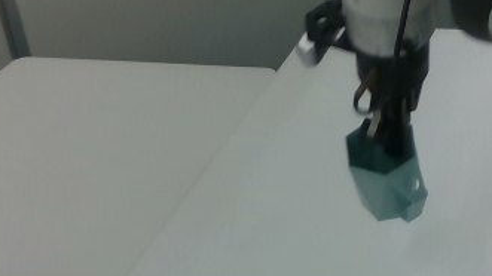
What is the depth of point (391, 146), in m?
1.02
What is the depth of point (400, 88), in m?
0.91
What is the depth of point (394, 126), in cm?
99.4
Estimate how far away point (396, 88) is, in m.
0.91
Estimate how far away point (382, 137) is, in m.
0.95
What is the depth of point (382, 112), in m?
0.94
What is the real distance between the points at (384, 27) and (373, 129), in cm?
13.0
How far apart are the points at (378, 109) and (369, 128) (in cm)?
2.2
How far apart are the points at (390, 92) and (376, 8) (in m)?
0.12
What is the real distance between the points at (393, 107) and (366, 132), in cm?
3.9
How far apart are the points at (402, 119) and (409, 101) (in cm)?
2.4
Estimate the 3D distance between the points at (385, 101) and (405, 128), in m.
0.09
